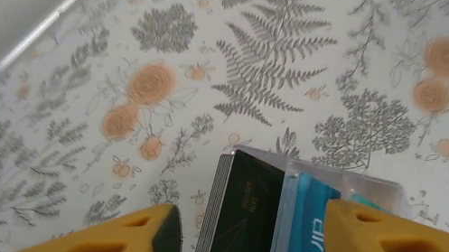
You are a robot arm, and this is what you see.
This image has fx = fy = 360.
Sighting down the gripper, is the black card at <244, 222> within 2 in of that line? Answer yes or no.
No
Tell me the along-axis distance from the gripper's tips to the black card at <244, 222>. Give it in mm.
About 72 mm
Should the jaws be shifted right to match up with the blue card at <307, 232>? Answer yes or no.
Yes
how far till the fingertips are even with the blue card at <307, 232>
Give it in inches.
About 2.8 in
